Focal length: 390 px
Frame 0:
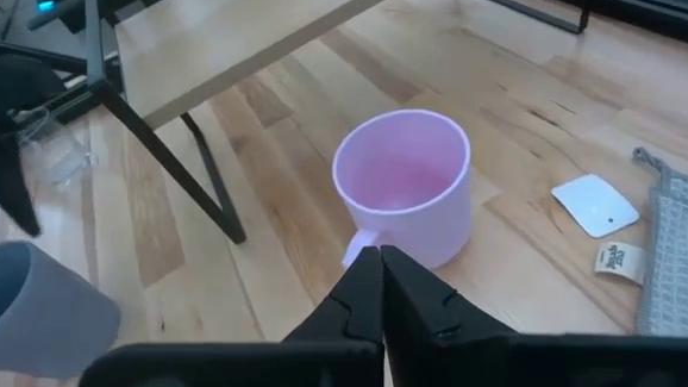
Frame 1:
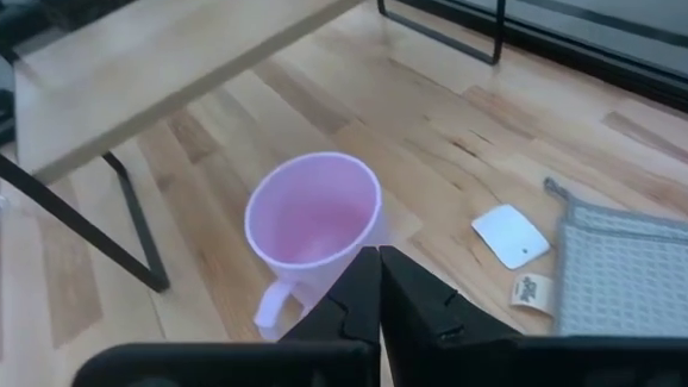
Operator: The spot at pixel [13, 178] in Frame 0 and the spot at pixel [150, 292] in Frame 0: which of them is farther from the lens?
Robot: the spot at pixel [150, 292] in Frame 0
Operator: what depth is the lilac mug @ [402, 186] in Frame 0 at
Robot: around 30.7cm
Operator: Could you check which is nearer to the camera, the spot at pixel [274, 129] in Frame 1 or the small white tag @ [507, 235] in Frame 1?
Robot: the small white tag @ [507, 235] in Frame 1
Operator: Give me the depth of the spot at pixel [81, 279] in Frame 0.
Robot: around 31.8cm
